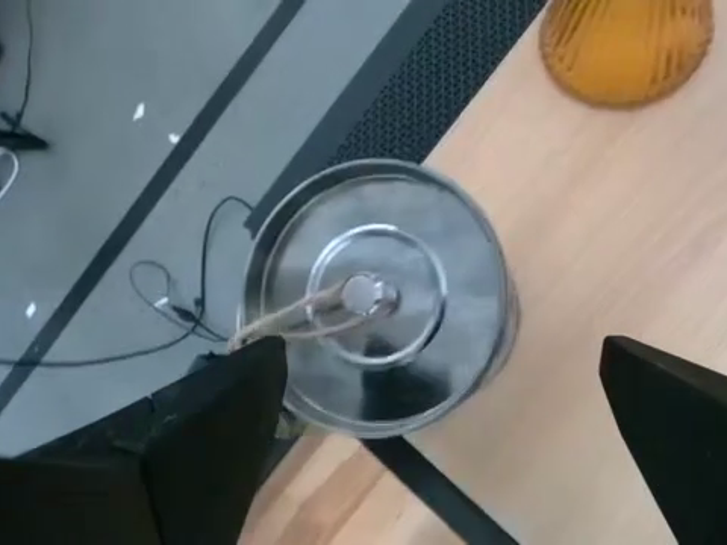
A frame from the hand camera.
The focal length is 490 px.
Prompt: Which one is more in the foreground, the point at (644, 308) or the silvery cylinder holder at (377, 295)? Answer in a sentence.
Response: I'd say the silvery cylinder holder at (377, 295).

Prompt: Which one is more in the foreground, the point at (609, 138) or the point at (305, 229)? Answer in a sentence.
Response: I'd say the point at (305, 229).

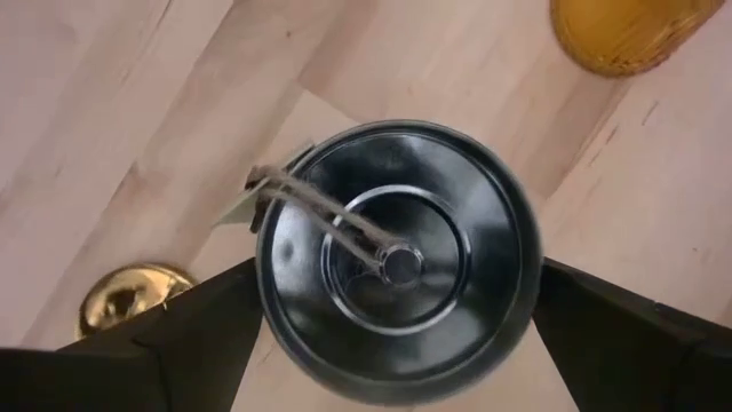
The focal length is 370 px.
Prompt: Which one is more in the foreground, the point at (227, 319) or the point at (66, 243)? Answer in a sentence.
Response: I'd say the point at (227, 319).

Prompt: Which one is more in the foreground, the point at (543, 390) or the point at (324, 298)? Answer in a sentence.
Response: I'd say the point at (324, 298).

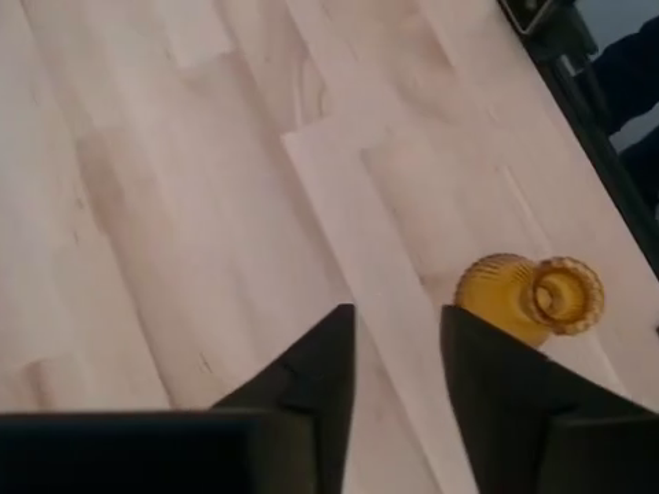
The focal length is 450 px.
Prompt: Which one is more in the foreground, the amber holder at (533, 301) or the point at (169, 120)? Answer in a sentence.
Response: I'd say the amber holder at (533, 301).

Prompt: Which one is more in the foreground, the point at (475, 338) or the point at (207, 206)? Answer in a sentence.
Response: I'd say the point at (475, 338).

